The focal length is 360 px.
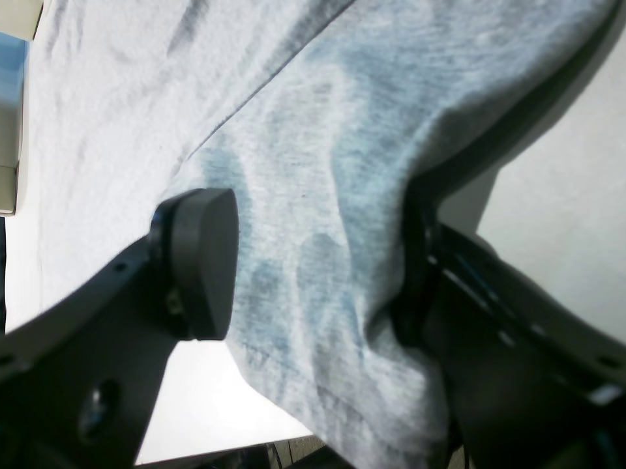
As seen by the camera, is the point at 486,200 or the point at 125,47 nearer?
the point at 486,200

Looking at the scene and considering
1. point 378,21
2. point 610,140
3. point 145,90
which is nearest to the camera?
point 610,140

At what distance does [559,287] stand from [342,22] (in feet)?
0.353

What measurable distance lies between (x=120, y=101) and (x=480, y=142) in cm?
24.2

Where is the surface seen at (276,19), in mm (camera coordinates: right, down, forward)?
(-14, -86, 143)

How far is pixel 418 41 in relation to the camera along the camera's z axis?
0.343 feet

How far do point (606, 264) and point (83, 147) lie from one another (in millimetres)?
334

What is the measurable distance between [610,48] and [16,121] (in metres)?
0.573

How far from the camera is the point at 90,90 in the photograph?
28.2 cm

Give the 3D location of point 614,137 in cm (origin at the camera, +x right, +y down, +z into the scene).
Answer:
(6.4, -2.1, 7.3)

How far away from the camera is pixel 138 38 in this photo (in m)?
0.230

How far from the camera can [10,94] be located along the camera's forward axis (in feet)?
1.461

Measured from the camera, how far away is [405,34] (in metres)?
0.108

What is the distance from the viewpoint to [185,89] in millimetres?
191

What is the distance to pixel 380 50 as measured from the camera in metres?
0.112

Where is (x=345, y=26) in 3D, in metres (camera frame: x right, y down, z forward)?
(0.011, -0.072, 0.123)

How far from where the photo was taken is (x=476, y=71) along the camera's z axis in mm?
90

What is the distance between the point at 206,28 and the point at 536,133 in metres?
0.163

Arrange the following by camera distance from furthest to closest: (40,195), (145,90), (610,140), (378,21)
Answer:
1. (40,195)
2. (145,90)
3. (378,21)
4. (610,140)

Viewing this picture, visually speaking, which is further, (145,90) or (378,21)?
(145,90)

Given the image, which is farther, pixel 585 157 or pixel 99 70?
pixel 99 70

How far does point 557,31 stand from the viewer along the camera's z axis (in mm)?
79
